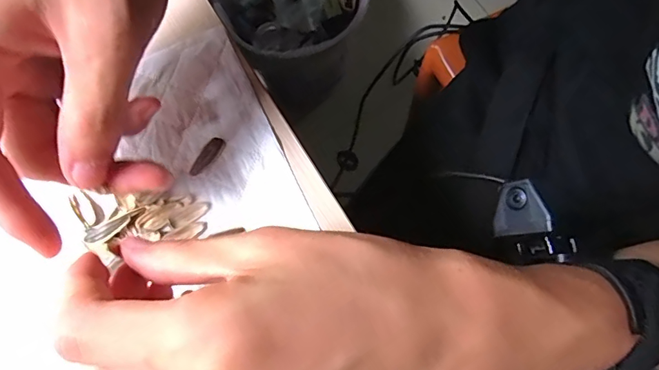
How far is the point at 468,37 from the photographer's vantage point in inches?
18.01

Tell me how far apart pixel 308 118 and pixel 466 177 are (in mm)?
625

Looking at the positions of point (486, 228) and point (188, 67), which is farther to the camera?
point (486, 228)

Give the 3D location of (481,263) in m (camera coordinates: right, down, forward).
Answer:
(0.056, 0.029, 0.168)

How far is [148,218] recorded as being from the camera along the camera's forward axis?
0.215 metres

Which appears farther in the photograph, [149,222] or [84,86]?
[149,222]

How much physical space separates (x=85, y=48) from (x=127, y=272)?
84 mm

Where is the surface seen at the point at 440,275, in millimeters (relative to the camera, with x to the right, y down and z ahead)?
(38, 31, 157)

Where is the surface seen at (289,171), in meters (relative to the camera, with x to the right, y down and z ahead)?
(-0.020, -0.007, 0.223)

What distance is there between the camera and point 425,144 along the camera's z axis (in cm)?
43.9

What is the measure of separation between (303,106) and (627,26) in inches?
30.67

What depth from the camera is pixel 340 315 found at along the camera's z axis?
136 mm

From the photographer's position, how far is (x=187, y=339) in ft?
0.397

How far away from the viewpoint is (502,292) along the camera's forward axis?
0.529ft

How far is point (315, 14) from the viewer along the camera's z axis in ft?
2.636

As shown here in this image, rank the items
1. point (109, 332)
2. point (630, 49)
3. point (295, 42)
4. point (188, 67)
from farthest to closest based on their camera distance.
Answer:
point (295, 42) > point (630, 49) > point (188, 67) > point (109, 332)

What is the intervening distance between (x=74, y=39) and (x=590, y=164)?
1.159 ft

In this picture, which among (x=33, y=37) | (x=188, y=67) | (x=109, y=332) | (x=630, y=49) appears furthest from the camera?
(x=630, y=49)

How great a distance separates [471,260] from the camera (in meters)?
0.168

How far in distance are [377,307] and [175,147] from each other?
13.8 cm

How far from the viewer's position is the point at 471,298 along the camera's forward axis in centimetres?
15.6

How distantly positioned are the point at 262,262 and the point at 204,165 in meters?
0.090

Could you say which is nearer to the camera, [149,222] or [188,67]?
[149,222]
